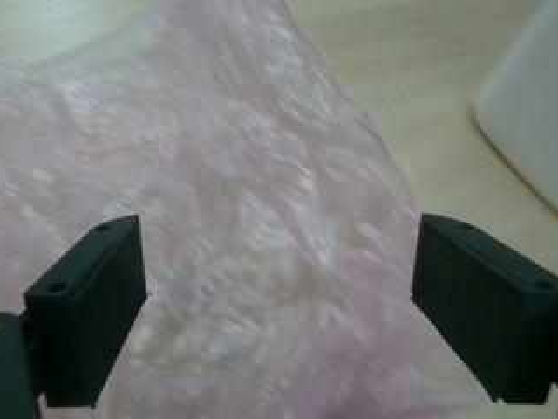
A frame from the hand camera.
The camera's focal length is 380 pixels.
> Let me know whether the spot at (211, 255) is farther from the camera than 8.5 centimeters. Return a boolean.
true
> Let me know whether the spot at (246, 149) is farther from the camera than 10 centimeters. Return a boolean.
true
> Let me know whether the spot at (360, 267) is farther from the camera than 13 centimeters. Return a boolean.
true
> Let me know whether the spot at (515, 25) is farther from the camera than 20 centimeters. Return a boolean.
true
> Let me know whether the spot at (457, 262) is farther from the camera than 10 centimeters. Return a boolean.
false
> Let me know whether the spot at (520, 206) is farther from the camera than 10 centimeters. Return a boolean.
true
